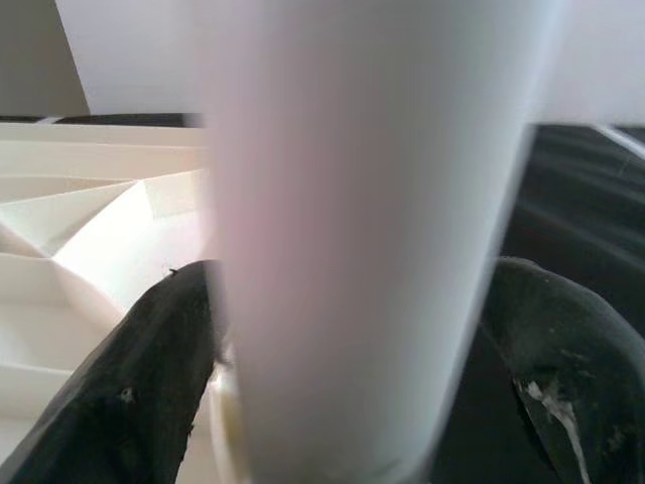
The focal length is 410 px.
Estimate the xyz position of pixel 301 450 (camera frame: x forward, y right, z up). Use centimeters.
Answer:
(6.6, -0.4, -3.5)

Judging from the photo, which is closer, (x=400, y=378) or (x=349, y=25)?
(x=349, y=25)

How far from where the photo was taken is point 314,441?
64 mm

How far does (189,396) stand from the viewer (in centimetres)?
6.7

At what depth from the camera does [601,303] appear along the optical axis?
0.208ft

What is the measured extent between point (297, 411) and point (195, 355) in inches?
0.87

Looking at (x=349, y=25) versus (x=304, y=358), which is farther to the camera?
(x=304, y=358)

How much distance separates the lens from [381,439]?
0.212ft

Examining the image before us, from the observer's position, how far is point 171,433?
6.1 centimetres

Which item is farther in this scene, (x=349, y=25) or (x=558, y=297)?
(x=558, y=297)

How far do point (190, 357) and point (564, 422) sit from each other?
6.2 centimetres

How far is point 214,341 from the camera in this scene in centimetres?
7.6

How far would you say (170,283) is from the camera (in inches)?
2.81

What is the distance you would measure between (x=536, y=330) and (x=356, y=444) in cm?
3.7

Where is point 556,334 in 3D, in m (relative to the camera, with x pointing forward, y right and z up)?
(0.067, 0.039, -0.016)

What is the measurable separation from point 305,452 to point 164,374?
0.085 ft

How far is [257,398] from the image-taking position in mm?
69

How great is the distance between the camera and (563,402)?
0.064 m

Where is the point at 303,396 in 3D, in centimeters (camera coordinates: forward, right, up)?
(6.2, -0.3, -2.4)
